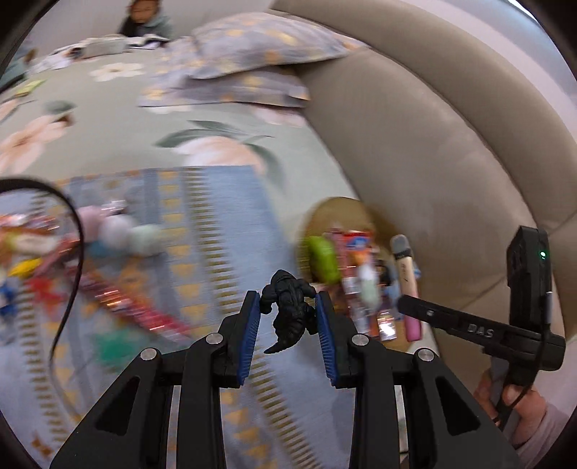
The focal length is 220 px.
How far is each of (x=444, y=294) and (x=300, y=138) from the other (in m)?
0.508

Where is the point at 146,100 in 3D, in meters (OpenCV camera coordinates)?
(-0.320, -0.321, 0.354)

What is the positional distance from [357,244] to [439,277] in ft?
0.761

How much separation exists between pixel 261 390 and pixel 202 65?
2.141 ft

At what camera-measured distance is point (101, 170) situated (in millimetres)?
237

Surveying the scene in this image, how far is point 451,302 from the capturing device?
0.359 metres

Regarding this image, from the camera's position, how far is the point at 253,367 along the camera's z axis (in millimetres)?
223

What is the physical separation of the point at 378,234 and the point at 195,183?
337 millimetres

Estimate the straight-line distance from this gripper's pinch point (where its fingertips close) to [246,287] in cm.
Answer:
15.3

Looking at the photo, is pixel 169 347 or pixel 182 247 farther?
pixel 182 247

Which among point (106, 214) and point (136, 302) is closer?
point (106, 214)

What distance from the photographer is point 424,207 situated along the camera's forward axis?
386 millimetres

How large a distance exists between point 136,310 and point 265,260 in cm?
18.2

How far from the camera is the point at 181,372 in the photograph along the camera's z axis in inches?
2.50

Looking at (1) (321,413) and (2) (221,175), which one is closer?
(1) (321,413)

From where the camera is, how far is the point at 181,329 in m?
0.200

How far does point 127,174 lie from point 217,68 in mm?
357

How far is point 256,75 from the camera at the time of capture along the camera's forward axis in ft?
1.570

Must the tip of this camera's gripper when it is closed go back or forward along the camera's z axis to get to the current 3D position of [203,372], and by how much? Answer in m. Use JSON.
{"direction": "back", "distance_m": 0.072}

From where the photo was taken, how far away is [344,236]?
0.320 m

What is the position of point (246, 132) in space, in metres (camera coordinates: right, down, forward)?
(-0.091, -0.245, 0.453)

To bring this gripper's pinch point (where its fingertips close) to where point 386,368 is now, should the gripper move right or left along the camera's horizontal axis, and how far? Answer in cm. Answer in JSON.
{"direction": "right", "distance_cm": 3.3}

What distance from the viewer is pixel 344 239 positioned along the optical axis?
1.046 feet

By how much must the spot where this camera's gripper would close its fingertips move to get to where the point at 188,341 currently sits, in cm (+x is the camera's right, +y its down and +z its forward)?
(-10.5, 7.2, 7.5)

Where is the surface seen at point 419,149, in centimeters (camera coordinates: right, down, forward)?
(27.8, -19.2, 37.5)

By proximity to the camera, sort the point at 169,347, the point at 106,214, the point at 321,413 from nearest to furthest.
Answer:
1. the point at 106,214
2. the point at 169,347
3. the point at 321,413

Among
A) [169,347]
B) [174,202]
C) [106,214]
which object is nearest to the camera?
[106,214]
